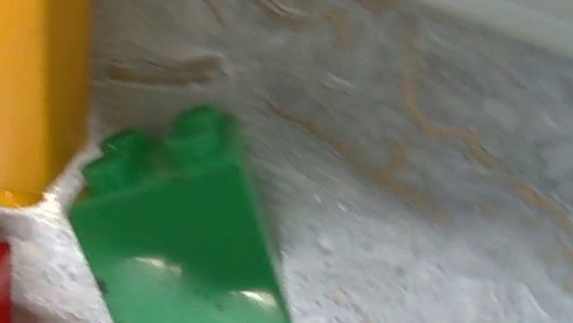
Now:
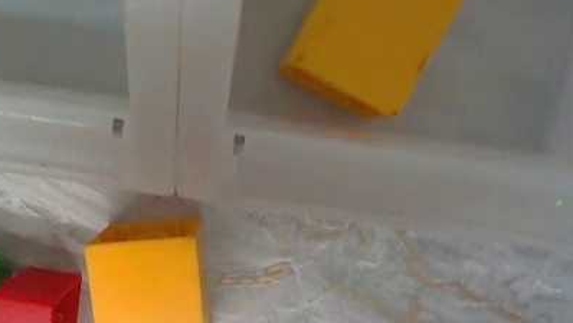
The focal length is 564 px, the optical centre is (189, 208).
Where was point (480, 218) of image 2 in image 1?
out of view
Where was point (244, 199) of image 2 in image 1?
out of view
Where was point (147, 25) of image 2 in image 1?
out of view
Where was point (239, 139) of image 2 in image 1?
out of view
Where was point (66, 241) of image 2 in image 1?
out of view
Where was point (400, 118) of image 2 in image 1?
out of view
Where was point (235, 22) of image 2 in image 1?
out of view
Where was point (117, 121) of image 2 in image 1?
out of view
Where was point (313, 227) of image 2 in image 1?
[268, 5]
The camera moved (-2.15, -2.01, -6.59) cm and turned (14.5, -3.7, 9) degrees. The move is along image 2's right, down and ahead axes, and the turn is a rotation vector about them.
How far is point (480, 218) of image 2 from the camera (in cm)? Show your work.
In image 1: out of view, so can't triangulate
Estimated depth ≈ 14.3 cm
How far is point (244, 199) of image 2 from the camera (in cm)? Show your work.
In image 1: out of view, so can't triangulate
Estimated depth ≈ 14.9 cm
